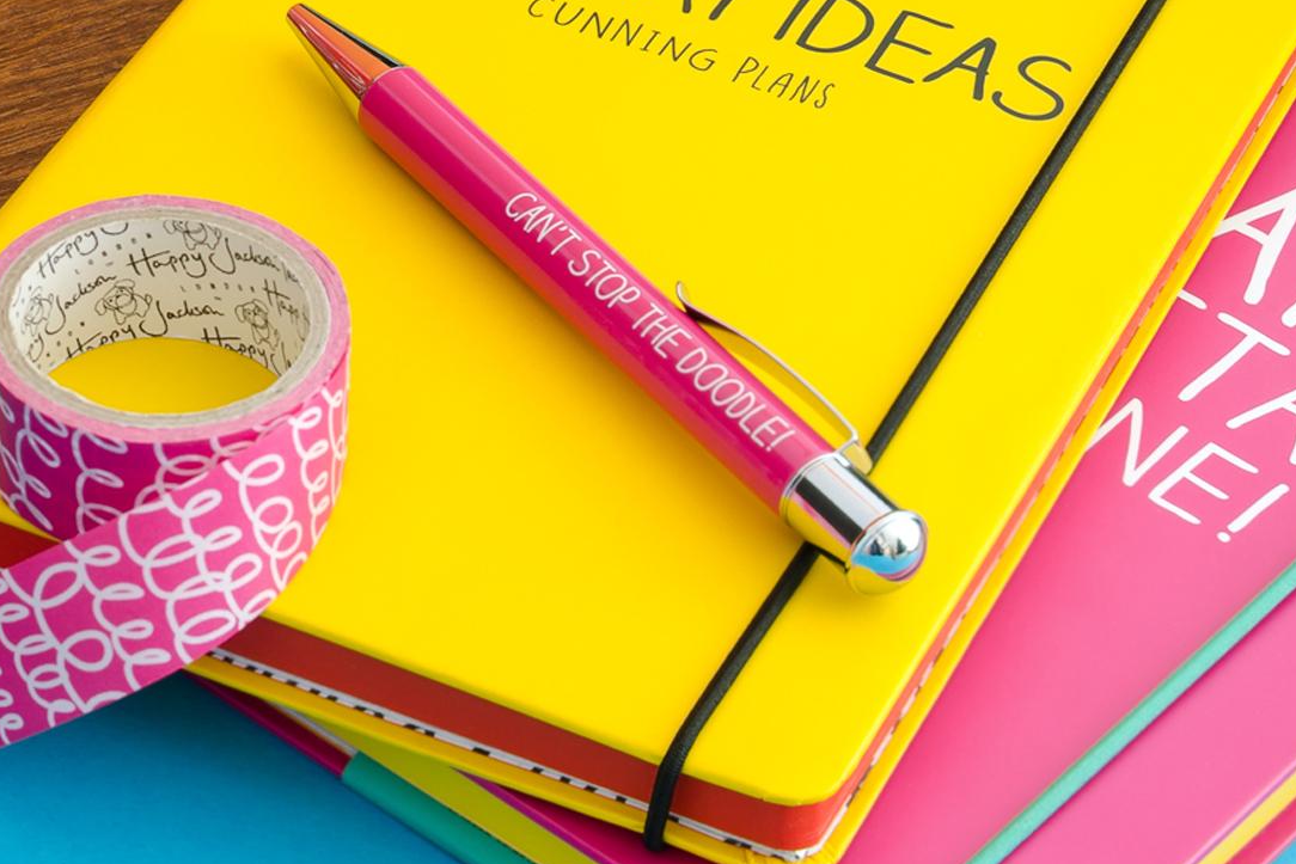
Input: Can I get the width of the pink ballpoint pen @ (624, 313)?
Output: The estimated width of the pink ballpoint pen @ (624, 313) is 1.0 cm.
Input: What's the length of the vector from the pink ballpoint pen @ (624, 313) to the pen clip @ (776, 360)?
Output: The distance from the pink ballpoint pen @ (624, 313) to the pen clip @ (776, 360) is 2.0 cm.
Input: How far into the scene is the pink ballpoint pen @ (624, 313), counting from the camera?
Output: From the viewpoint of this photo, the pink ballpoint pen @ (624, 313) is 44.8 cm away.
